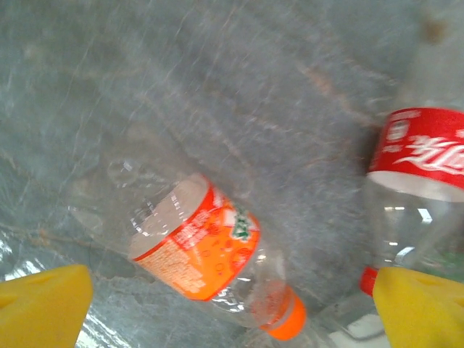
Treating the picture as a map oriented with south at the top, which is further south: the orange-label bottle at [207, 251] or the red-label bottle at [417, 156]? the red-label bottle
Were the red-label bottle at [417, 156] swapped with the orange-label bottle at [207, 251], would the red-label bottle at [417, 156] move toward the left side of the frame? yes
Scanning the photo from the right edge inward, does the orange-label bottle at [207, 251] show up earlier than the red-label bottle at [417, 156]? no
